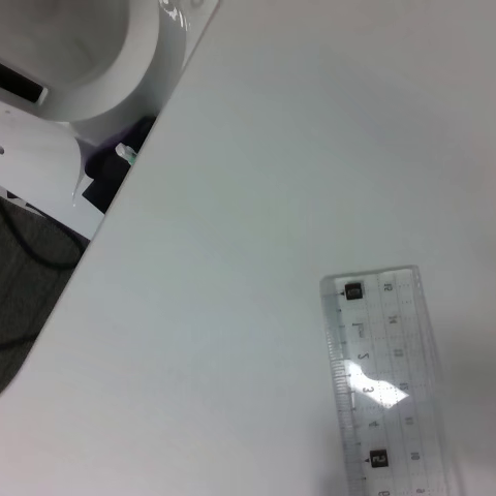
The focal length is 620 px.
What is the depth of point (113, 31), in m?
0.651
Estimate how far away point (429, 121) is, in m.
0.193
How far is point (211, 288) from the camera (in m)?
0.203
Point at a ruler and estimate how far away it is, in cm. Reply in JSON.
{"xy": [382, 357], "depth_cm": 19.4}
